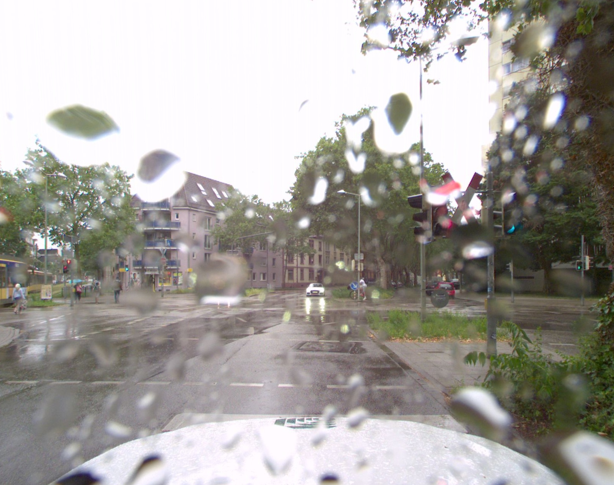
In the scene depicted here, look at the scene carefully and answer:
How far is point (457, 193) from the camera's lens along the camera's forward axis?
7.21 metres

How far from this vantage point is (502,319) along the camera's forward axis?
9.43 m

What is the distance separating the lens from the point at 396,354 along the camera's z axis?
7.34 m

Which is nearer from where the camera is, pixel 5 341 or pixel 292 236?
pixel 5 341

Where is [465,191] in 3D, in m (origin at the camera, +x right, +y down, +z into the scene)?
(3.00, -0.93, 7.22)

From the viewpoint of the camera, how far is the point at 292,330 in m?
10.4

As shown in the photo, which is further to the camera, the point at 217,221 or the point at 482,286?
the point at 217,221

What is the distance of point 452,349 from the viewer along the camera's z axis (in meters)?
7.39

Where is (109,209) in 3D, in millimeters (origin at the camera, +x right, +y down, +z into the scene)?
(-19528, -3178, 36690)

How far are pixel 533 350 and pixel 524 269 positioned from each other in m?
2.10

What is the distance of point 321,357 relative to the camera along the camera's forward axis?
26787mm

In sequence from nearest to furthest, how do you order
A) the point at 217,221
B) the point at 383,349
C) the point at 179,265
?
1. the point at 383,349
2. the point at 179,265
3. the point at 217,221

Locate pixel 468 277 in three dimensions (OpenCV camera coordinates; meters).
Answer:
(19.58, 4.34, 45.44)

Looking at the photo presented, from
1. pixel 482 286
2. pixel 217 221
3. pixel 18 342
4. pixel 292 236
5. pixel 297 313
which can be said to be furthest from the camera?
pixel 292 236

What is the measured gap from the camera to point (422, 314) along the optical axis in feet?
36.5

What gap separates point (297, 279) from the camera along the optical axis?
252ft

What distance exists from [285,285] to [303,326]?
62.3m

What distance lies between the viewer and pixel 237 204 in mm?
56449

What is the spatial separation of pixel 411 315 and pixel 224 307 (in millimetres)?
20856

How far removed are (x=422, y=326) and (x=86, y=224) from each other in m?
38.8

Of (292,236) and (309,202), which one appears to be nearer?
(309,202)

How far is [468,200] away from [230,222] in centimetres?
5090

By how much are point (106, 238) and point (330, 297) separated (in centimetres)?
2128
